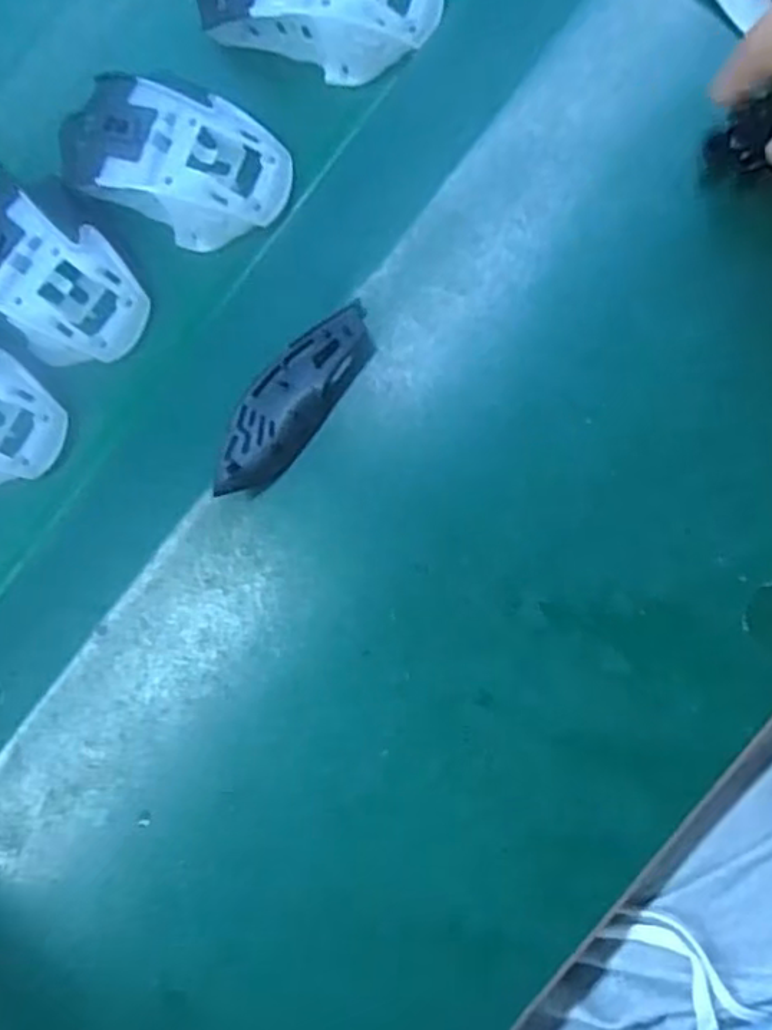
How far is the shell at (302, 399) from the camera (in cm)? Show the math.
Endpoints: (363, 306), (214, 496)
Actual span ≈ 10.8 cm
Span in the image = √((363 − 214)² + (496 − 306)²) = 241 px
Focal length ≈ 820 px
Distance from the camera = focal length × actual span / span in the image = 820 × 10.8 / 241 = 36.7 cm
